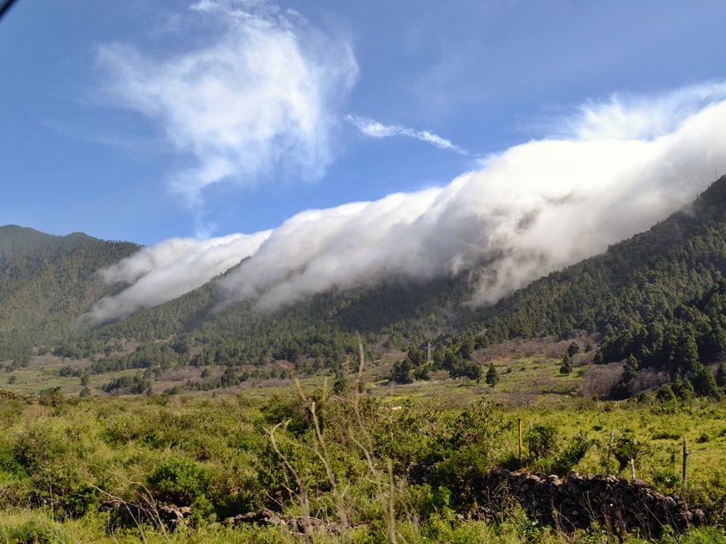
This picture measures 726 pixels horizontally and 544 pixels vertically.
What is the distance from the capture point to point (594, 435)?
2399 cm

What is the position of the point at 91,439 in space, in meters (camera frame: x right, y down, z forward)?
(-11.87, 7.34, 20.59)

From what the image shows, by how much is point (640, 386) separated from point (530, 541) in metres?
59.9

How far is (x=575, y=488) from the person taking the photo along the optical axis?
40.1 feet

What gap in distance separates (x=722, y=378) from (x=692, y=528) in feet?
191

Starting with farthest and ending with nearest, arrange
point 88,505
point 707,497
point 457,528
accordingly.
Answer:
point 88,505, point 707,497, point 457,528

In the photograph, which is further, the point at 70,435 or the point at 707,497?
the point at 70,435

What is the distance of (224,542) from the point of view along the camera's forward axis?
10532 mm

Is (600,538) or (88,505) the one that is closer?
(600,538)

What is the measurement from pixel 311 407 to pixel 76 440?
2220cm

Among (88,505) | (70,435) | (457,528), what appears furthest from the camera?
(70,435)

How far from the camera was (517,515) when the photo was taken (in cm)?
1095

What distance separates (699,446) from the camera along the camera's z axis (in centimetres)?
1918

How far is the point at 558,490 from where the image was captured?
12.4 metres

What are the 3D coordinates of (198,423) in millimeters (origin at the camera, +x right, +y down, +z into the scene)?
(-8420, 7758, 24049)

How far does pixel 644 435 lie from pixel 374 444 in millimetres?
15374

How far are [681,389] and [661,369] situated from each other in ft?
58.1

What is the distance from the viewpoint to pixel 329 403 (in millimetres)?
15571

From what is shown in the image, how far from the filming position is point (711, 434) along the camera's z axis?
20.9 meters

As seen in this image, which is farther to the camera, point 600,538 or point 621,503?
point 621,503

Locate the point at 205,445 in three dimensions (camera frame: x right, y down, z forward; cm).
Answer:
(-655, 723, 1963)

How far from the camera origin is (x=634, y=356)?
7425 centimetres

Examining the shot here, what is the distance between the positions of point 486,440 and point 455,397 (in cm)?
4455
